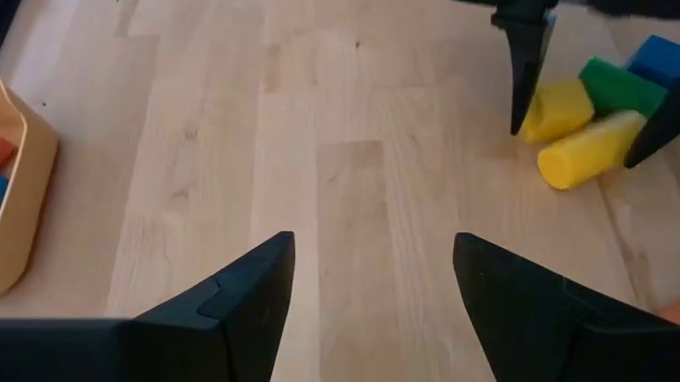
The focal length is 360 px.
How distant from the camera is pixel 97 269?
0.241m

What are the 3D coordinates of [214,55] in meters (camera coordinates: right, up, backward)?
(-0.108, 0.116, -0.305)

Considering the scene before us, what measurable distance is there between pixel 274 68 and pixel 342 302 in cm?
19.2

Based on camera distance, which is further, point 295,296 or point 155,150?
point 155,150

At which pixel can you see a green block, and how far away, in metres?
(622,86), 0.229 metres

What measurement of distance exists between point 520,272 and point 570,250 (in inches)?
6.92

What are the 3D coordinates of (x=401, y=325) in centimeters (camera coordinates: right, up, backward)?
(3.7, -8.0, -21.0)

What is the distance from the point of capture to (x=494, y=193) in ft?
0.776

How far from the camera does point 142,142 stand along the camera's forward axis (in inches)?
10.90

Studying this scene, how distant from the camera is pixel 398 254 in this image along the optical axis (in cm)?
22.6

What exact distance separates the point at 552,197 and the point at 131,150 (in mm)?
306

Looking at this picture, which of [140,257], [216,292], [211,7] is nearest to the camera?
[216,292]

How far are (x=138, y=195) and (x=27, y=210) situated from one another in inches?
2.72

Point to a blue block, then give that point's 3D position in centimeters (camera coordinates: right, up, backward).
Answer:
(662,57), at (21.1, 8.7, -23.0)

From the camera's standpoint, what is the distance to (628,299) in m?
0.204

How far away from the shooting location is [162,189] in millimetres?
259

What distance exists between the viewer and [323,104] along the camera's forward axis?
276mm

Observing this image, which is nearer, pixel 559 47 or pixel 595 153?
pixel 595 153

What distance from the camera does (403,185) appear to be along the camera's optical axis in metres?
0.244
